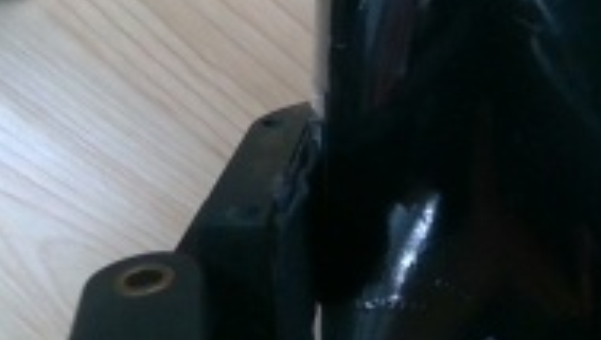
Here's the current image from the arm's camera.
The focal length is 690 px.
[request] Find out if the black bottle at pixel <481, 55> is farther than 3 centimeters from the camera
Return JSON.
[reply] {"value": true}
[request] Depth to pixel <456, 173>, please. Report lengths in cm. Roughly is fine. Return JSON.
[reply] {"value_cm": 7}
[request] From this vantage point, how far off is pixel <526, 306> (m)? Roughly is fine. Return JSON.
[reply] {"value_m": 0.08}
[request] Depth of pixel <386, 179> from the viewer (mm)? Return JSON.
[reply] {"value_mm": 78}
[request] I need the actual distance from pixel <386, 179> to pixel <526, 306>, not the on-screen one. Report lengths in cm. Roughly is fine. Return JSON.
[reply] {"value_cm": 2}
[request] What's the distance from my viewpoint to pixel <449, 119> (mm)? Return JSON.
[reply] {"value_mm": 74}
